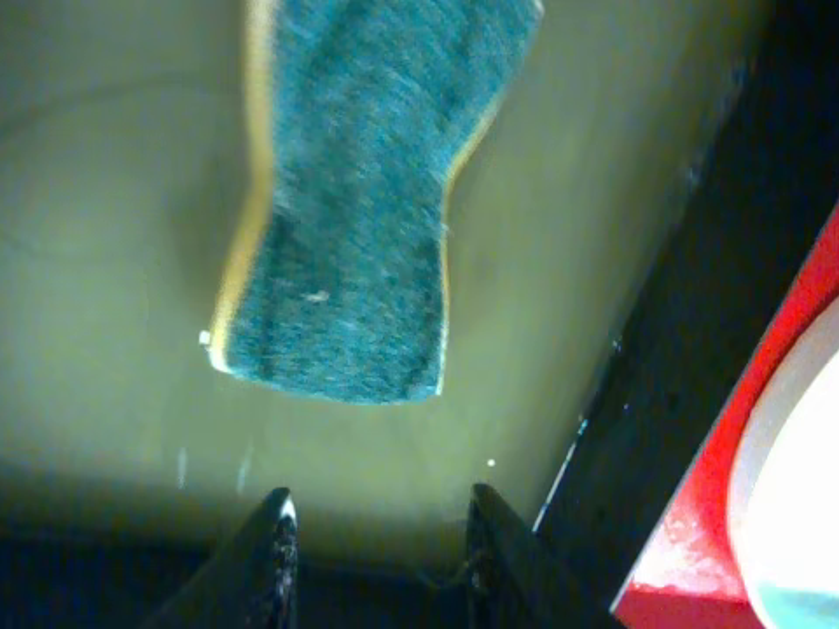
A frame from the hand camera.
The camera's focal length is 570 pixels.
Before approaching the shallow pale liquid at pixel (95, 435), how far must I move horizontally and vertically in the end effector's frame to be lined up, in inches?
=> 3.0 inches left and 0.9 inches down
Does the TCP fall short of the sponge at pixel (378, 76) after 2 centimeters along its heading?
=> yes
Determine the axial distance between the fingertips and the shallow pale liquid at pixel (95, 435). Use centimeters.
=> 5.0 centimeters
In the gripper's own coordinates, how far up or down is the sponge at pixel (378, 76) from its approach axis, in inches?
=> 2.6 inches up
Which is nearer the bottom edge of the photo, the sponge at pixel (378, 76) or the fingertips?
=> the fingertips
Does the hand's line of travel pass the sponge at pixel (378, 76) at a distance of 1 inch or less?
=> no
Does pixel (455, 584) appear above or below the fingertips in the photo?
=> below
